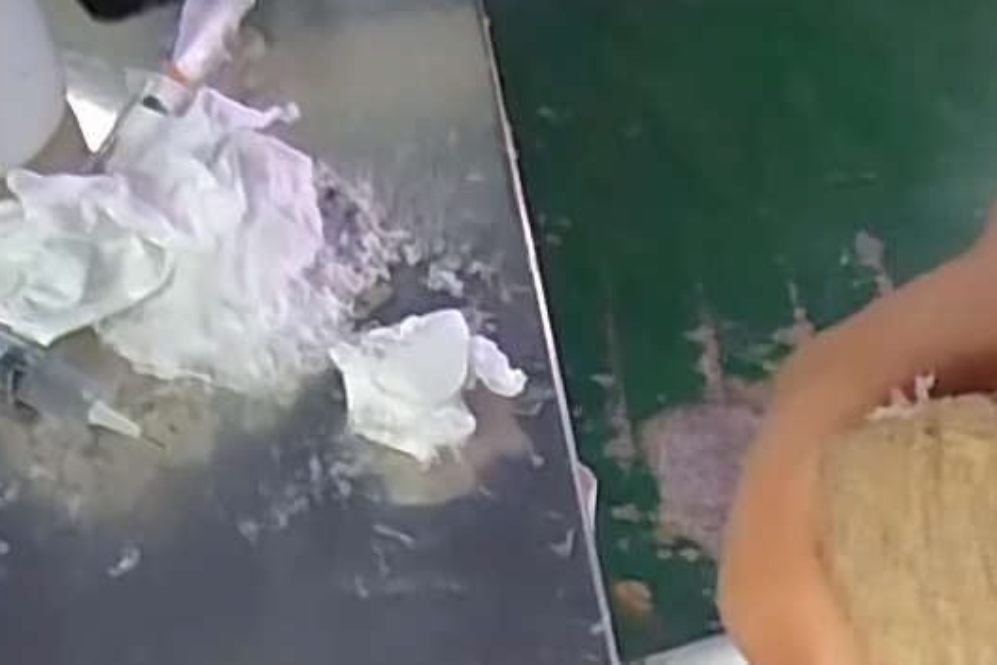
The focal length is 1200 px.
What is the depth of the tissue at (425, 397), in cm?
36.6
